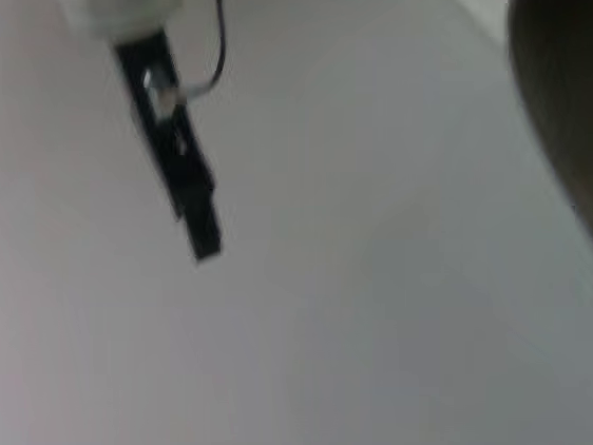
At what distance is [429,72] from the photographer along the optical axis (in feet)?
1.553

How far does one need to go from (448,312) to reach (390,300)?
0.039 m

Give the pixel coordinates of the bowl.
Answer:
(585, 128)

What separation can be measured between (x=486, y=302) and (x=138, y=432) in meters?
0.248

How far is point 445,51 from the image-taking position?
476mm

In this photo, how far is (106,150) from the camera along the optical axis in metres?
0.475

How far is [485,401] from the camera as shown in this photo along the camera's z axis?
0.421m

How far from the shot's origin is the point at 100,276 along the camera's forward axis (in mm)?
454

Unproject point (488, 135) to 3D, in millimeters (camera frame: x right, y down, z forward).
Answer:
(136, -62, 460)

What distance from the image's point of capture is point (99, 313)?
44.9cm

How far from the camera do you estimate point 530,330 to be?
42.8 cm

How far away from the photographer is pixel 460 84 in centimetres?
47.0

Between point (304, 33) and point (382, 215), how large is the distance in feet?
0.498

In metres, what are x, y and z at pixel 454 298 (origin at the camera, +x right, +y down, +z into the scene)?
(0.107, 0.052, 0.436)

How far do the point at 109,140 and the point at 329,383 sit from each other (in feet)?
0.776
